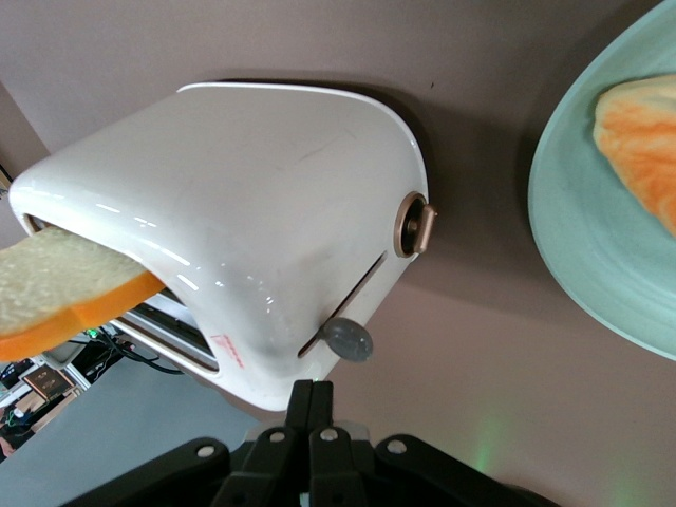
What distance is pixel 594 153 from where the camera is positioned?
0.655ft

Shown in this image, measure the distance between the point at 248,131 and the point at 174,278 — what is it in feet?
0.303

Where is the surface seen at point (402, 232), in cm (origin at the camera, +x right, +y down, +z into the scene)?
(3.5, -1.2, 23.5)

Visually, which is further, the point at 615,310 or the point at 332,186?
the point at 615,310

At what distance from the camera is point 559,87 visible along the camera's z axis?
0.196 metres

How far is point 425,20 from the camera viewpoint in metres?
0.210

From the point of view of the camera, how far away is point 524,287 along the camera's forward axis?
0.280m

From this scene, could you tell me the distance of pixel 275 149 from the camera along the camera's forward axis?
0.653 ft

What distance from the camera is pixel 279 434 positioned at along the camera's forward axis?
110mm

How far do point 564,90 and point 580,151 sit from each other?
0.031 meters

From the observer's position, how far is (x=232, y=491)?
7.9 centimetres

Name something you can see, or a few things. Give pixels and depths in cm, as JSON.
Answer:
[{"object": "bronze dial", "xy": [413, 225], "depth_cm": 23.8}, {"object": "green plate", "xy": [593, 264], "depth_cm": 22.8}, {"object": "grey lever knob", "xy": [346, 339], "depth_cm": 17.7}, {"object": "bread", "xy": [63, 296], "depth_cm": 18.5}, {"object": "toaster", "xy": [254, 212], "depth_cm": 16.8}]

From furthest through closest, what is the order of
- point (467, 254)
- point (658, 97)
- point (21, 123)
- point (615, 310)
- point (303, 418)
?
1. point (21, 123)
2. point (467, 254)
3. point (615, 310)
4. point (658, 97)
5. point (303, 418)

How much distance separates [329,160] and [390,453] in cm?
13.7

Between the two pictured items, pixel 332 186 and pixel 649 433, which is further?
pixel 649 433

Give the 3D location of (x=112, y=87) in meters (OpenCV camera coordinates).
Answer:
(-0.229, -0.166, 0.400)

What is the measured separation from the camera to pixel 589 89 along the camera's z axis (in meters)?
0.175

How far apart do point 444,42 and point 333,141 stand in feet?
0.260
